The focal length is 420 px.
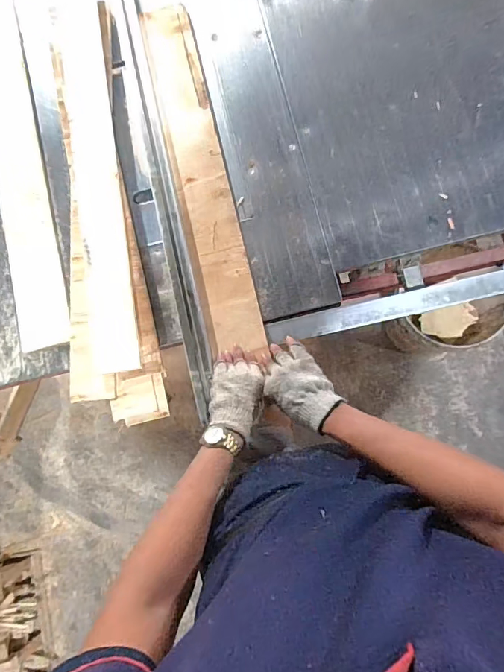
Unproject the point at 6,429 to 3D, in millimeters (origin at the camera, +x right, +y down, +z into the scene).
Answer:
(-785, 299, 1349)

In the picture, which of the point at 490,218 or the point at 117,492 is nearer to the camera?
the point at 490,218

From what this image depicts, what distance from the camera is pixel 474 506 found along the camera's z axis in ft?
1.32

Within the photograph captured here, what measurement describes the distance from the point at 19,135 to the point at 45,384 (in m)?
0.85

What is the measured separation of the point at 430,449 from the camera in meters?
0.47

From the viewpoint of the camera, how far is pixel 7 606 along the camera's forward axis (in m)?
1.15

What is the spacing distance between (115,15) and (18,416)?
114.8 centimetres

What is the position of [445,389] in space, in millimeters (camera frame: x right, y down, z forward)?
(602, 166, 1313)

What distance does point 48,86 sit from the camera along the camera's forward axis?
81.4 centimetres

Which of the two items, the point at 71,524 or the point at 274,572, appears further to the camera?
the point at 71,524

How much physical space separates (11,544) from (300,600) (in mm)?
1396

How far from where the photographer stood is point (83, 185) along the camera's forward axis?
743 millimetres

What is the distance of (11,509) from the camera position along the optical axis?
1.38 meters

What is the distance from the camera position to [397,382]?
52.73 inches

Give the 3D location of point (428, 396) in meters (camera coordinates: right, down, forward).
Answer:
(0.549, 0.189, 1.314)

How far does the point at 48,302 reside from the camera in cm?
73.7

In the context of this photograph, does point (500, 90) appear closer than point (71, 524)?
Yes

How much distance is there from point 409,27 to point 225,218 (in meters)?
0.51

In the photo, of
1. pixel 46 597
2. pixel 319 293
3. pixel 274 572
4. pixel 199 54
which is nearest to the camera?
pixel 274 572

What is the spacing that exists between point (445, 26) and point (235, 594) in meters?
0.97

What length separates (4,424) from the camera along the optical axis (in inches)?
52.12

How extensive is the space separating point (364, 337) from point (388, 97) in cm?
75.4

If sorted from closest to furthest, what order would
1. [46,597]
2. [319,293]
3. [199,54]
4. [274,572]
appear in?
1. [274,572]
2. [319,293]
3. [199,54]
4. [46,597]
